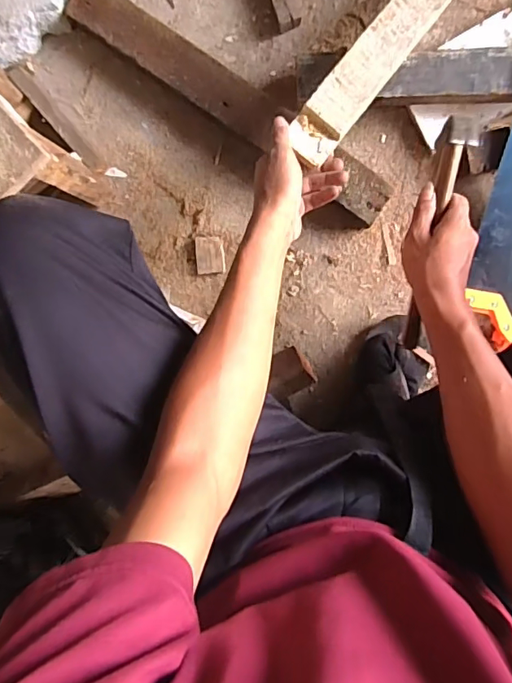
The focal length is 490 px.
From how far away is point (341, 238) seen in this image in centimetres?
70.8

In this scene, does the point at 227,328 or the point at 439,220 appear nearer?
the point at 227,328

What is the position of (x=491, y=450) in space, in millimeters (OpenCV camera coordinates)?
(195, 90, 406)

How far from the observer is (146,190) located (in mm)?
718

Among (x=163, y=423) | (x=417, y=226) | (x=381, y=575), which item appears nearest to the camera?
(x=381, y=575)

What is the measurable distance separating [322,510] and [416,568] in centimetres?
11.7

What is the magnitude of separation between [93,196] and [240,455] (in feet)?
1.445

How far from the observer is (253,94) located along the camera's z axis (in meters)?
0.653

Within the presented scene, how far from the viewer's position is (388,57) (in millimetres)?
546

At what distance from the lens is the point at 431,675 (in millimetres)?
275

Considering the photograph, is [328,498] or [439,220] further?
[439,220]

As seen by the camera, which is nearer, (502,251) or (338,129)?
(338,129)

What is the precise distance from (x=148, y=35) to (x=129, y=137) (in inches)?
5.20

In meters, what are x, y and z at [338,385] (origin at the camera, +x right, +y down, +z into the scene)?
(0.122, 0.065, 0.729)

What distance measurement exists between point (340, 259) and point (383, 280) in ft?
0.229

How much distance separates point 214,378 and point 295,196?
215 millimetres

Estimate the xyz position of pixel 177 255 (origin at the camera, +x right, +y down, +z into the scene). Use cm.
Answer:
(-11.6, -12.7, 72.4)

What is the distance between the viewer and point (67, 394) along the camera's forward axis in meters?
0.423

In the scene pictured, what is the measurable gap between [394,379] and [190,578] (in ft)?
1.463

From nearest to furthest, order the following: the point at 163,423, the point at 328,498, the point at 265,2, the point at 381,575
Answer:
the point at 381,575, the point at 163,423, the point at 328,498, the point at 265,2

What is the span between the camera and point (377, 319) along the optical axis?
28.27 inches

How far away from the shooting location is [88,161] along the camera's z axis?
27.02 inches

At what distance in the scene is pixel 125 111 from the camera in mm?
707
